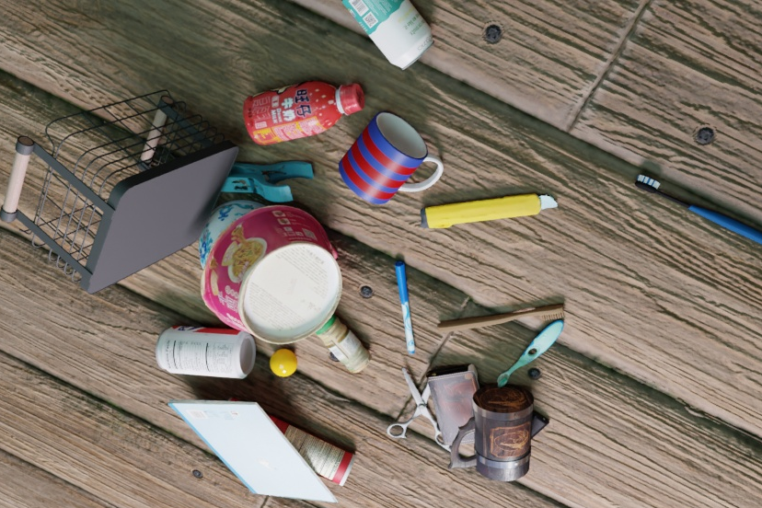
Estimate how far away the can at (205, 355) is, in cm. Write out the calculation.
Edge pixels: (155, 348), (256, 354)
True size across the view ≈ 14.7 cm
Size in the image = sqrt((256 - 155)^2 + (354 - 348)^2) = 101 px
Focal length ≈ 840 px
Distance = focal length * true size / size in the image = 840 * 14.7 / 101 = 122.3 cm
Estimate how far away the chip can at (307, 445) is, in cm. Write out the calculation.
Edge pixels: (269, 416), (354, 455)
True size across the view ≈ 14.4 cm
Size in the image = sqrt((354 - 269)^2 + (455 - 416)^2) = 94 px
Distance = focal length * true size / size in the image = 840 * 14.4 / 94 = 128.7 cm
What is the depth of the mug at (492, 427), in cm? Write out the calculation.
Edge pixels: (517, 385), (482, 476)
True size across the view ≈ 13.1 cm
Size in the image = sqrt((517 - 482)^2 + (476 - 385)^2) = 97 px
Distance = focal length * true size / size in the image = 840 * 13.1 / 97 = 113.4 cm
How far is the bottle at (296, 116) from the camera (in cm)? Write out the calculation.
Edge pixels: (244, 122), (364, 94)
True size across the view ≈ 14.3 cm
Size in the image = sqrt((364 - 244)^2 + (122 - 94)^2) = 123 px
Distance = focal length * true size / size in the image = 840 * 14.3 / 123 = 97.7 cm
